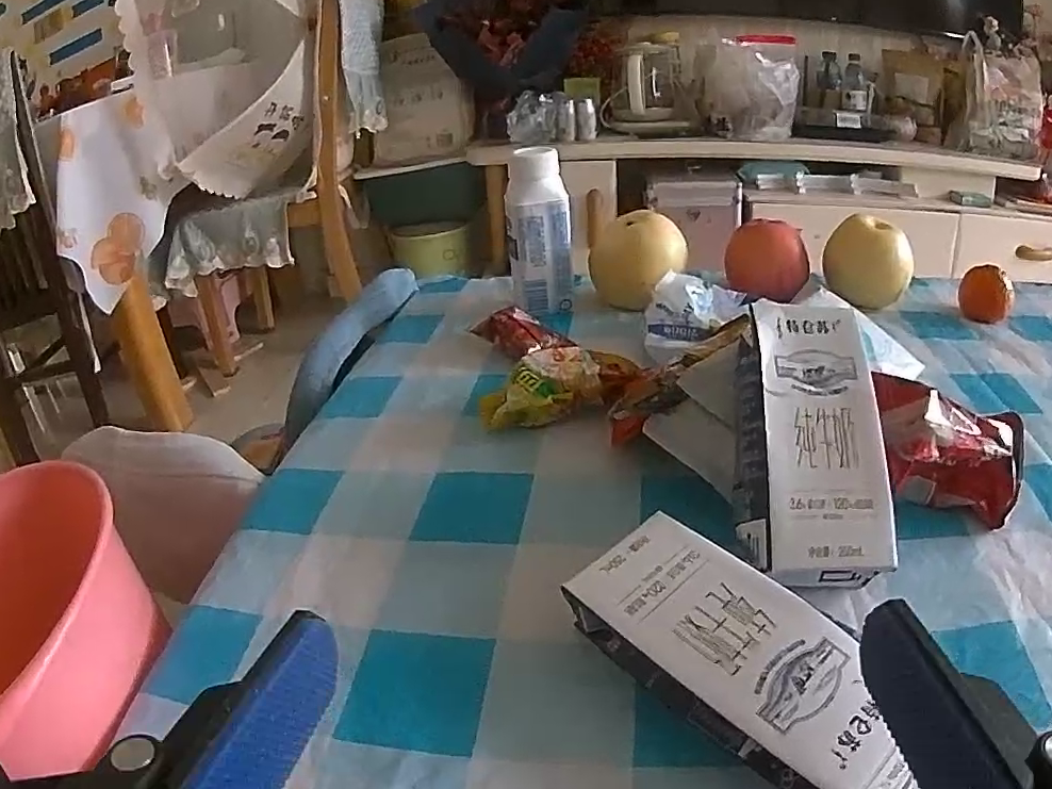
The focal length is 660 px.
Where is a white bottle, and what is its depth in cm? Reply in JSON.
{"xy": [539, 208], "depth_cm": 48.0}
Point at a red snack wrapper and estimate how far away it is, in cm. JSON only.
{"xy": [953, 458], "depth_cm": 28.3}
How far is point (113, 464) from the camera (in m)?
0.363
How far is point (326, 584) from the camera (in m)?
0.276
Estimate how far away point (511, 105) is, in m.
1.385
